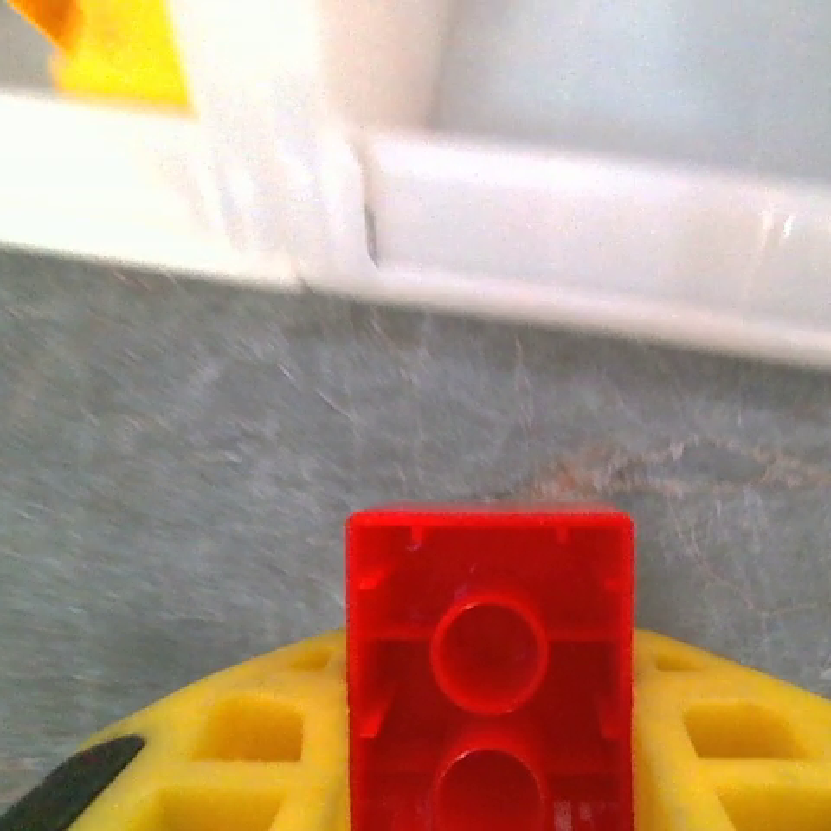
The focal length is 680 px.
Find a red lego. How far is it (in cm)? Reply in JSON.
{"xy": [494, 615], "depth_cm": 7.5}
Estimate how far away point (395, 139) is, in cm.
10.2
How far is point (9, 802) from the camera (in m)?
0.141
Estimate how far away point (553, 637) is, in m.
0.073
